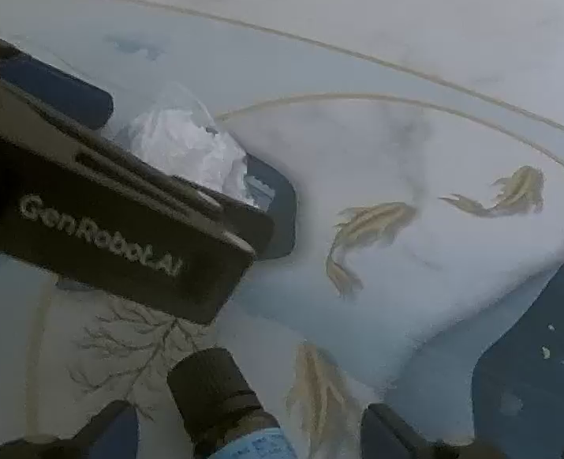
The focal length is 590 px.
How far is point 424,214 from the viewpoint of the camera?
8.81 inches

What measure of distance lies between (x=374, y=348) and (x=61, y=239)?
0.384 ft

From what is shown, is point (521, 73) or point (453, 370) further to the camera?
point (521, 73)

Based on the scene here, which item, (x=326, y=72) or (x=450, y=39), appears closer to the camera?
(x=326, y=72)

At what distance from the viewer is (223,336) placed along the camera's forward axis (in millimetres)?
184

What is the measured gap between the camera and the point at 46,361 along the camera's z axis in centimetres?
17.4

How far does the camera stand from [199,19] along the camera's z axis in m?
0.304

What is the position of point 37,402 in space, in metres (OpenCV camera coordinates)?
(-0.075, 0.052, 0.165)

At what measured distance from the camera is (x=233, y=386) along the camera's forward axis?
151mm

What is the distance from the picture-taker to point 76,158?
0.102 metres

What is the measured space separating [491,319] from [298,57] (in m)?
0.161

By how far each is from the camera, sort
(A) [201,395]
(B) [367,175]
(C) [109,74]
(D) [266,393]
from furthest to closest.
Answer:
(C) [109,74]
(B) [367,175]
(D) [266,393]
(A) [201,395]

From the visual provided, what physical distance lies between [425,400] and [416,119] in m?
0.135

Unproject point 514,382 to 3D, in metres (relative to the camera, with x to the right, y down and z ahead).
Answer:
(0.078, 0.050, 0.180)

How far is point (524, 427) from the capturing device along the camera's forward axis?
170 millimetres

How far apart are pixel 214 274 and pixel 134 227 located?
0.020 m

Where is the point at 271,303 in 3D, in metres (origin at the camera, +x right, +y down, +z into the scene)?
(-0.003, 0.025, 0.194)

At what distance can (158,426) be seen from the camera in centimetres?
16.4

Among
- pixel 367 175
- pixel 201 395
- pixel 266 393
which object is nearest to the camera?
pixel 201 395

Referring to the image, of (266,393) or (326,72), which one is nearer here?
(266,393)

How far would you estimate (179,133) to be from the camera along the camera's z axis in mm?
196

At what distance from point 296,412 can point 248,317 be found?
36 mm

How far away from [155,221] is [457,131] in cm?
18.9
